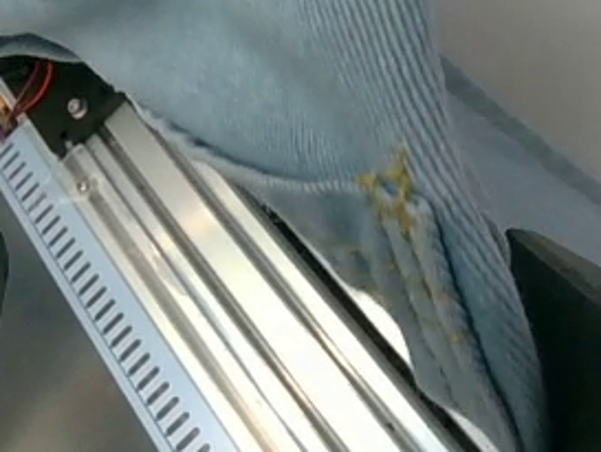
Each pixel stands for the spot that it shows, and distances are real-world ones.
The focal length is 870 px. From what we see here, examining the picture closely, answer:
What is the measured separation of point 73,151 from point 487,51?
28.0 centimetres

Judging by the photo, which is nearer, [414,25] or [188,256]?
[414,25]

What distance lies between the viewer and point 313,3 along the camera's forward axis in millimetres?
103

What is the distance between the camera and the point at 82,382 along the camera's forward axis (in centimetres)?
52.8

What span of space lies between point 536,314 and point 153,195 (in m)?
0.42

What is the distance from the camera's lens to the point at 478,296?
0.357 ft

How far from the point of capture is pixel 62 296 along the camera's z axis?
55.1 centimetres

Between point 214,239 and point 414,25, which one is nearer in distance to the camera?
point 414,25

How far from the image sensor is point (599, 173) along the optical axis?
1.415ft

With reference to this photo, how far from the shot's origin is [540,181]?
44.2cm

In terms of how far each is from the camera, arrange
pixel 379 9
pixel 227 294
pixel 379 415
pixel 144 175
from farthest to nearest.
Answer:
pixel 144 175 → pixel 227 294 → pixel 379 415 → pixel 379 9

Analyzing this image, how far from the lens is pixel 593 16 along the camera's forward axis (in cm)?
45.0

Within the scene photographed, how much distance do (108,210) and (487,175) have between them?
0.790ft

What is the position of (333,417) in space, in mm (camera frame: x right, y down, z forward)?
(17, 98, 459)

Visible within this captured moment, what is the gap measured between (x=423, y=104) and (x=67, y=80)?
20.44 inches

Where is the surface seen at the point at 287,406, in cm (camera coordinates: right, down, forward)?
(-0.7, 9.5, 47.1)

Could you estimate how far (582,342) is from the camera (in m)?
0.12

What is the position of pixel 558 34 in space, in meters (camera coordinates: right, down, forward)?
(0.137, -0.102, 0.455)

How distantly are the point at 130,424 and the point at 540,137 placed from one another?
0.28 metres

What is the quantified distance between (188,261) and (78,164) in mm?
115

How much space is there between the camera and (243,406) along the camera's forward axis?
48.1 cm

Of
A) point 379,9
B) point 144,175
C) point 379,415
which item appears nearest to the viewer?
point 379,9
